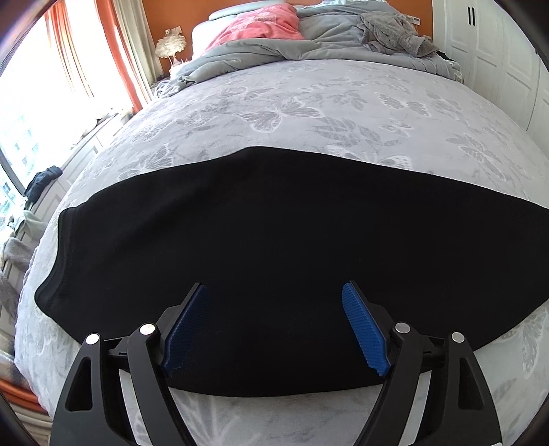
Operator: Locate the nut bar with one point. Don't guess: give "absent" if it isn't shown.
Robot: absent
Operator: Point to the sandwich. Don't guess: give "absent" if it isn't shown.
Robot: absent
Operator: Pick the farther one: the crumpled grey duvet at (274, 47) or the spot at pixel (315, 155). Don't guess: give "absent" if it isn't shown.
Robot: The crumpled grey duvet at (274, 47).
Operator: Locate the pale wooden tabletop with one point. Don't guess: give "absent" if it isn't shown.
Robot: absent
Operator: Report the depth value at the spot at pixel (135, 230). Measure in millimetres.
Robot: 188 millimetres.
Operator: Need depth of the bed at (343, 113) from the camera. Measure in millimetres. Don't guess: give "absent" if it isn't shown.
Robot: 319 millimetres.
